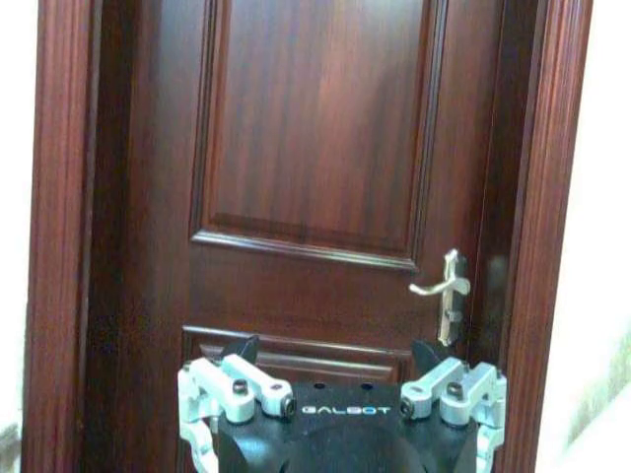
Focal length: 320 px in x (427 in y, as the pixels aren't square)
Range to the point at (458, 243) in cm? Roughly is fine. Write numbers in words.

Sixty-three centimetres

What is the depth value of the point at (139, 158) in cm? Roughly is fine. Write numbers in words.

Fifty-eight centimetres

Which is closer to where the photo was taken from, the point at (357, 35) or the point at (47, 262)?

The point at (47, 262)

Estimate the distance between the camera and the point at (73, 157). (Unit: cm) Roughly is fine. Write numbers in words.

Forty-eight centimetres

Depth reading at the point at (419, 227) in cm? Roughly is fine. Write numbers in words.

Sixty-two centimetres

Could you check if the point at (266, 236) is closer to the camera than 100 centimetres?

Yes

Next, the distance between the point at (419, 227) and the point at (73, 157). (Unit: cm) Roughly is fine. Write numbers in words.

Fifty-eight centimetres

